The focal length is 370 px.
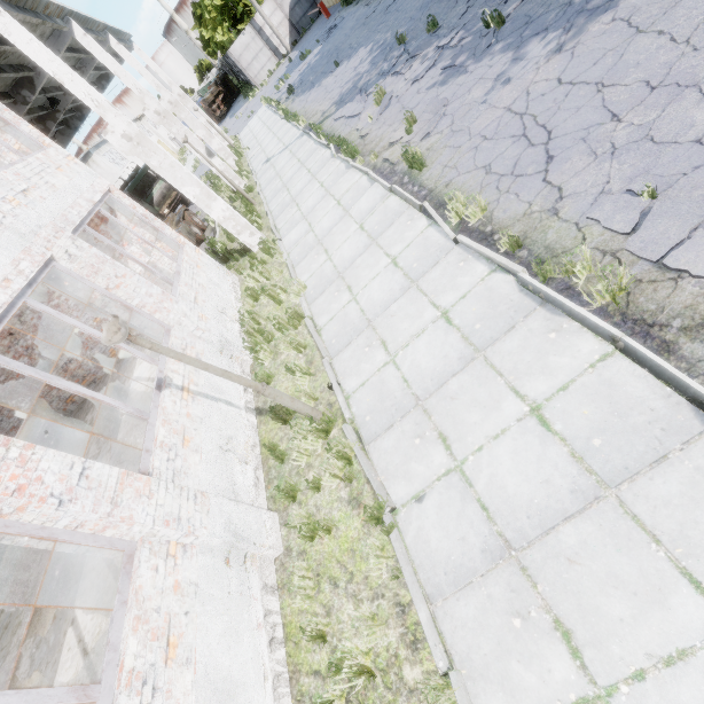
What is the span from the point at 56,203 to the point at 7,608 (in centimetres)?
848

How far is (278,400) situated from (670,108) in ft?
20.7

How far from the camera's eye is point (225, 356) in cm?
806

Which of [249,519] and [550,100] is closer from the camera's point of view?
[249,519]

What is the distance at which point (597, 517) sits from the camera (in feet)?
10.2

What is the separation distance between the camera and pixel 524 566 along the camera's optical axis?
3.26m

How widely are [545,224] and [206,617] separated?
633cm

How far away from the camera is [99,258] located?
6.64 metres

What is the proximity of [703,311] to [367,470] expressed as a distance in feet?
12.4

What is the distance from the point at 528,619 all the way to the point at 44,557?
9514mm

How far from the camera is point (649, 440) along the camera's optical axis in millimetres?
3140

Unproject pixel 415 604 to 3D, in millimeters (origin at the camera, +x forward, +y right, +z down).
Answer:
(3550, 615, 2458)

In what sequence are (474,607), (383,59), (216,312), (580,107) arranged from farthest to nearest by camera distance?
(383,59)
(216,312)
(580,107)
(474,607)

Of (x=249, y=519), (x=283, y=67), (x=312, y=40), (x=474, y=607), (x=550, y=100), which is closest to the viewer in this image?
(x=474, y=607)

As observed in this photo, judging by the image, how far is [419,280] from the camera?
614 cm

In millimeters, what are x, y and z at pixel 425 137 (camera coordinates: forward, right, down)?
(8493, 1695, -4942)

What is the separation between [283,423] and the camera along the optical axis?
6475 mm

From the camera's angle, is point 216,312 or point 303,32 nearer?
point 216,312

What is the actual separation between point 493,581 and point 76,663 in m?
5.71

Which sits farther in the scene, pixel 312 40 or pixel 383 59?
pixel 312 40

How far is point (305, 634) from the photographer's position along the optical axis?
14.1 ft

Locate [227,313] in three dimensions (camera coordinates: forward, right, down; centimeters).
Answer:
(966, -329, -101)

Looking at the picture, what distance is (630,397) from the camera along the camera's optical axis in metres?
3.39
